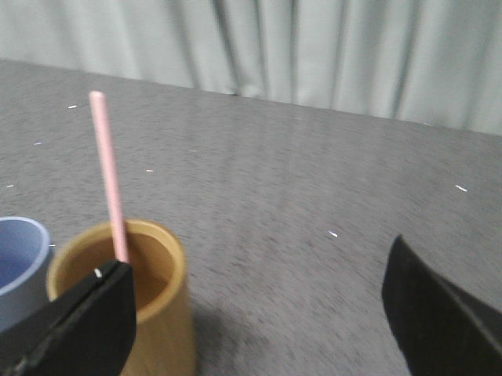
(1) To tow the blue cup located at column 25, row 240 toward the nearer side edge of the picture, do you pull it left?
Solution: Yes
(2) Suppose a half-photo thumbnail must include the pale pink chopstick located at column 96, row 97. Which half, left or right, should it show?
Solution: Left
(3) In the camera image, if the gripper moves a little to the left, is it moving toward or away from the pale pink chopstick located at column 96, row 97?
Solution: Toward
